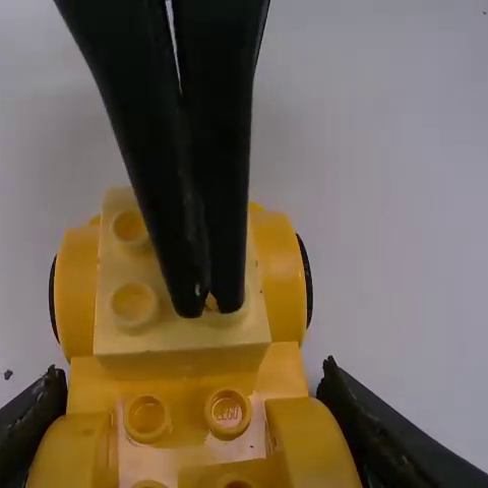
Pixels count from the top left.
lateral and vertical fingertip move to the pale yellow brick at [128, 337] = left 1.1 cm, up 2.6 cm
